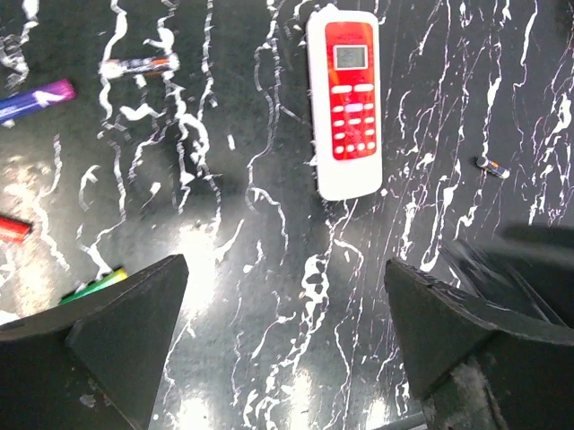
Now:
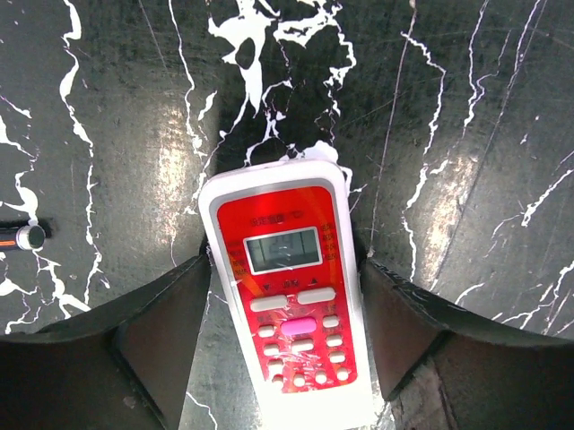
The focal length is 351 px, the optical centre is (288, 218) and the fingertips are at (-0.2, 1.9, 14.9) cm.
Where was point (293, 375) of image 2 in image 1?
[348, 142]
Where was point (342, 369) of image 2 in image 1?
[371, 140]
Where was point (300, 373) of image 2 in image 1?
[351, 141]
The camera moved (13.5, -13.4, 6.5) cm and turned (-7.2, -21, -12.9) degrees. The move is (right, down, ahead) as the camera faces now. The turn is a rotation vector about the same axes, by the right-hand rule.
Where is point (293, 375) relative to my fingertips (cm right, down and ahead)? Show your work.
Match in image 1: (348, 142)
Lens distortion: small
With the camera's turn undone = (348, 142) rotated by (7.2, 21, 12.9) degrees = (526, 113)
Parallax in y = 113 - 375 = -262 px
Pixels from centre = 113 - 218 = -105 px
Depth = (focal length * move down - pixels from centre * move ahead) / parallax = (351 * (-13.4) - (-105) * 6.5) / (-262) = (-4703.4 - (-682.5)) / (-262) = -4020.9 / (-262) = 15.3 cm
Right of the camera = (x - centre x) * depth / focal length = (293 - 288) * 15.3 / 351 = 0.2 cm
Down from the camera = (y - centre y) * depth / focal length = (375 - 218) * 15.3 / 351 = 6.8 cm
From the fingertips = (right, down, depth) - fingertips = (0.2, 6.8, 15.3) - (-0.2, 1.9, 14.9) = (0.4, 4.9, 0.4) cm
Would the fingertips close on that exact spot? no
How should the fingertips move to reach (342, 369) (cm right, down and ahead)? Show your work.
Match in image 1: (371, 140)
Lens distortion: small
With the camera's turn undone = (371, 140) rotated by (7.2, 21, 12.9) degrees = (560, 114)
Parallax in y = 114 - 369 = -255 px
Pixels from centre = 114 - 218 = -104 px
Depth = (focal length * move down - pixels from centre * move ahead) / parallax = (351 * (-13.4) - (-104) * 6.5) / (-255) = (-4703.4 - (-676)) / (-255) = -4027.4 / (-255) = 15.8 cm
Right of the camera = (x - centre x) * depth / focal length = (342 - 288) * 15.8 / 351 = 2.4 cm
Down from the camera = (y - centre y) * depth / focal length = (369 - 218) * 15.8 / 351 = 6.8 cm
From the fingertips = (right, down, depth) - fingertips = (2.4, 6.8, 15.8) - (-0.2, 1.9, 14.9) = (2.6, 4.9, 0.9) cm
Would the fingertips close on that exact spot? no
